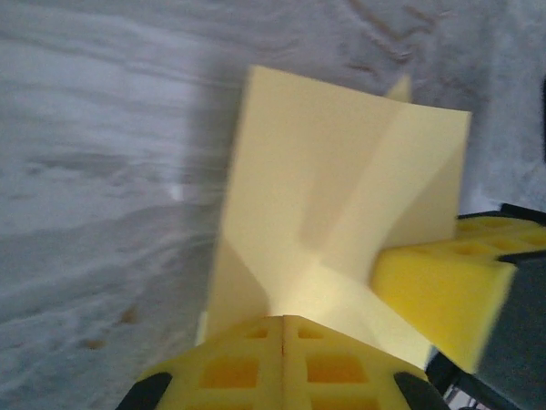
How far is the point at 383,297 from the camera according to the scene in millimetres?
117

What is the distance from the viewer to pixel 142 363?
0.259ft

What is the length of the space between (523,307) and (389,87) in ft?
0.243

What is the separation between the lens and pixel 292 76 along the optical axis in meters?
0.076

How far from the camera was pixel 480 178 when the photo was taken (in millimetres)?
217

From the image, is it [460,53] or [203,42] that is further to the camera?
[460,53]

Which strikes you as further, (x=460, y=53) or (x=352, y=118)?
(x=460, y=53)

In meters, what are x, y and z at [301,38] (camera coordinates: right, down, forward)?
(0.006, -0.036, 0.077)

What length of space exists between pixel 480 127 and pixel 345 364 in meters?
0.163

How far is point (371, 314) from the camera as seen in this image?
0.380 ft

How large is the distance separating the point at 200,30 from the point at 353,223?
6.3 centimetres

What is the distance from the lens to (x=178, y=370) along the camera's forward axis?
66 mm

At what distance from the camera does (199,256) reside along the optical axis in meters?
0.079

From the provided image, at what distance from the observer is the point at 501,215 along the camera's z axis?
15.2 centimetres

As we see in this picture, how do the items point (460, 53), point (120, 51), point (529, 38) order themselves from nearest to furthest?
1. point (120, 51)
2. point (460, 53)
3. point (529, 38)

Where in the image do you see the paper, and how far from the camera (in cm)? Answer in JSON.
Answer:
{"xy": [344, 193], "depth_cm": 9.4}

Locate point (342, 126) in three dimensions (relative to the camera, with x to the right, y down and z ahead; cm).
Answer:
(1.7, -1.9, 8.8)
